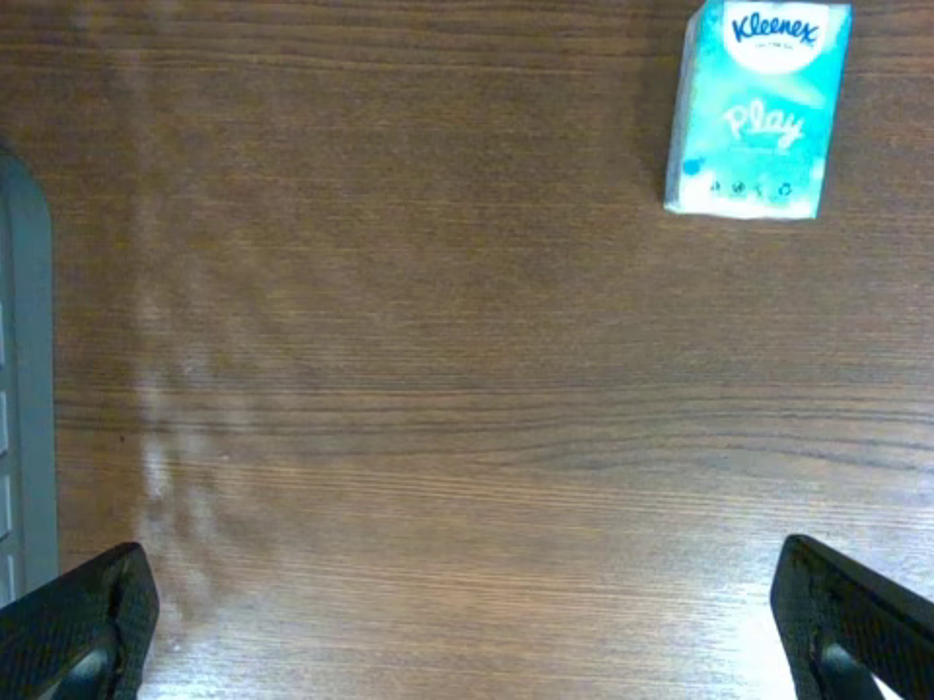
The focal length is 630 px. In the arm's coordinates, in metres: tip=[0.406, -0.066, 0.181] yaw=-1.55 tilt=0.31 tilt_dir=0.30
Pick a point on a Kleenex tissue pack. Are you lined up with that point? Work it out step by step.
Kleenex tissue pack: at (767, 47)
Spot straight below the gripper: (504, 359)
Offset right in the image ≈ 0.093 m
Offset up in the image ≈ 0.122 m
Image right, in the arm's axes = (cos(yaw), sin(yaw)) = (cos(-1.55), sin(-1.55)) = (0.021, -1.000)
Image up, in the arm's axes = (-sin(yaw), cos(yaw)) = (1.000, 0.021)
Move = offset right × image right + offset up × image up = 0.093 × (0.021, -1.000) + 0.122 × (1.000, 0.021) = (0.124, -0.090) m
New position = tip + move = (0.406, -0.066) + (0.124, -0.090) = (0.530, -0.156) m
Distance to move = √(0.124² + (-0.090)²) = 0.153 m
Lined up (within 0.02 m)? 0.153 ≥ 0.02, so no
